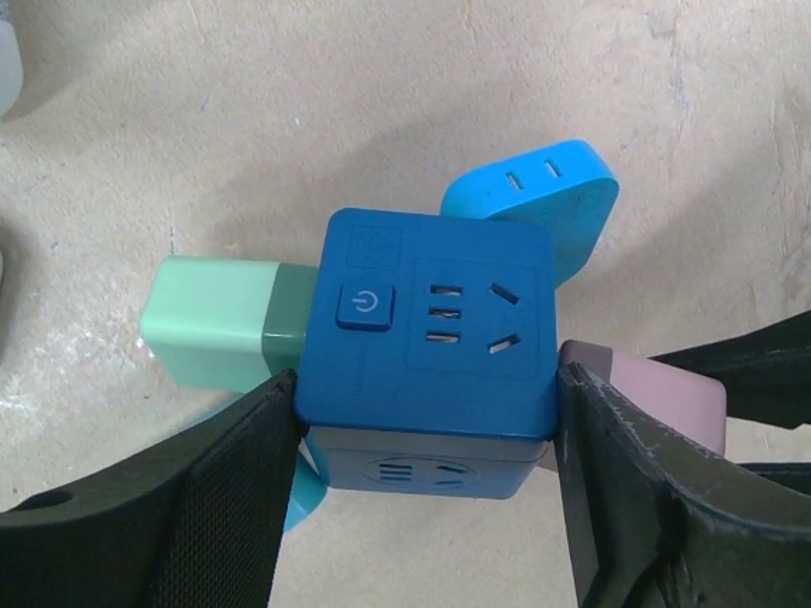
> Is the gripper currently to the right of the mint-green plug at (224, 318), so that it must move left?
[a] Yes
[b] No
[a] Yes
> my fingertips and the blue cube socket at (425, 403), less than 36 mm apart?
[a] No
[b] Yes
[b] Yes
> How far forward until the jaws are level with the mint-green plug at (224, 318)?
13 mm
